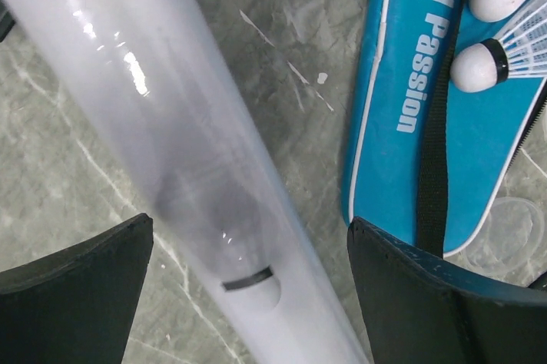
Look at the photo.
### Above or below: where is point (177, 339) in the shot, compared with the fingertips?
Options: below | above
below

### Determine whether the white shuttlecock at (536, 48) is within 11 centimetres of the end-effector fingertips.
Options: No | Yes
No

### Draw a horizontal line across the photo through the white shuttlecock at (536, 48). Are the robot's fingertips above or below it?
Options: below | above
below

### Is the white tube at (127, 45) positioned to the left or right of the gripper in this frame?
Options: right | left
left

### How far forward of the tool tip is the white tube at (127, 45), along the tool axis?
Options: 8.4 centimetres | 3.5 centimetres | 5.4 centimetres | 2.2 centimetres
3.5 centimetres

